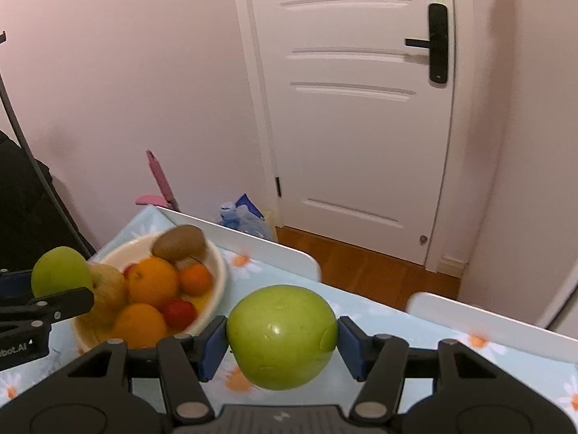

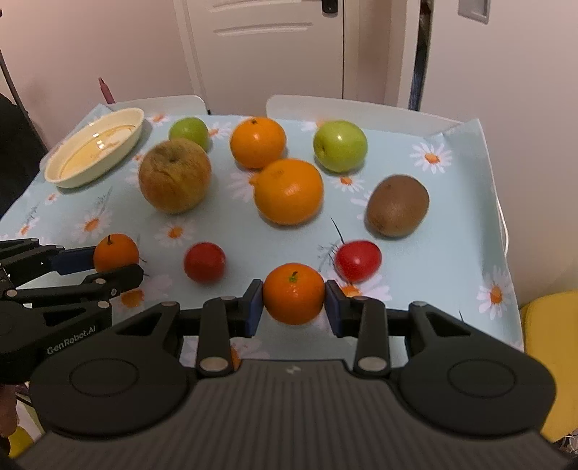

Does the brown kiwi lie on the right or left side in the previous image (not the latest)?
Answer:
left
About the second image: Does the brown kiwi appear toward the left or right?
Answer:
right
